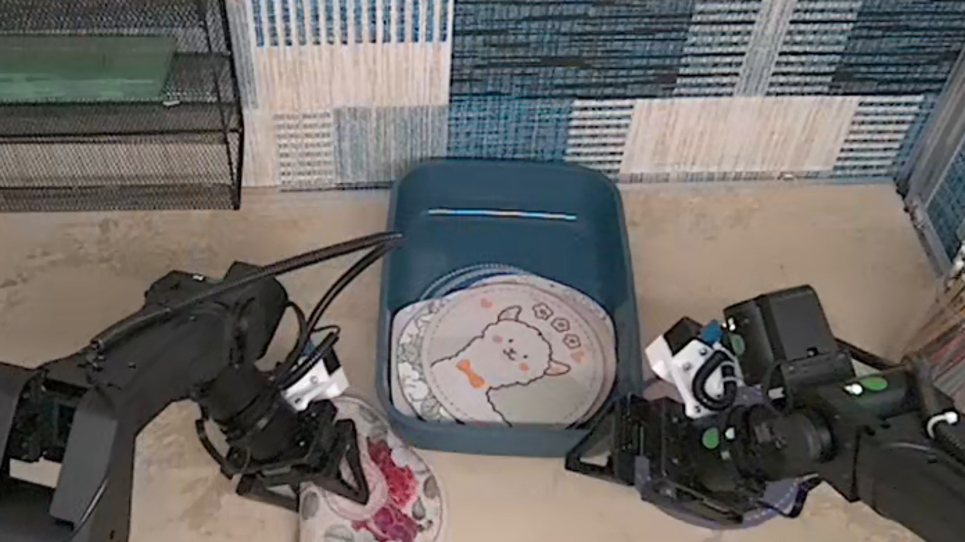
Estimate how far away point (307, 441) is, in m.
0.88
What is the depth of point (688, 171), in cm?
126.8
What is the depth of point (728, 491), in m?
0.76
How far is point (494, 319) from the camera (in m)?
1.07
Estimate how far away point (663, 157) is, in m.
1.25
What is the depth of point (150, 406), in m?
0.66
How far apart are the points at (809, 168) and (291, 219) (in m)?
0.63
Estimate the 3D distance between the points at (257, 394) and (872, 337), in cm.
65.2
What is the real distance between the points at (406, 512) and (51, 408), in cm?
43.3
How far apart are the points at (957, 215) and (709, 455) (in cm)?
65.1
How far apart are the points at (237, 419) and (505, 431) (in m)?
0.28
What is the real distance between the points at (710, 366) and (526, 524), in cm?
25.0
